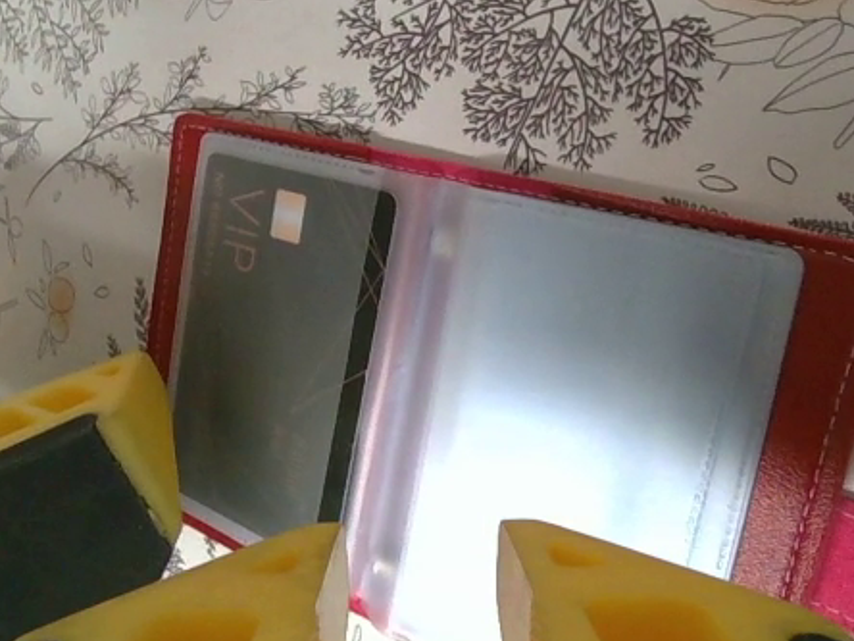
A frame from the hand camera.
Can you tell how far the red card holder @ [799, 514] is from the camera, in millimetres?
Approximately 124 millimetres.
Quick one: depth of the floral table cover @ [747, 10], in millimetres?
It's 127 millimetres away.
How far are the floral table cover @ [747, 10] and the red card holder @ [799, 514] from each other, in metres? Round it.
Estimated: 0.09 metres.
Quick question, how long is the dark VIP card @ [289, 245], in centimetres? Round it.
Looks like 9 centimetres.
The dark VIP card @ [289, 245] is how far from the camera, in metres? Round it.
It's roughly 0.17 metres from the lens.
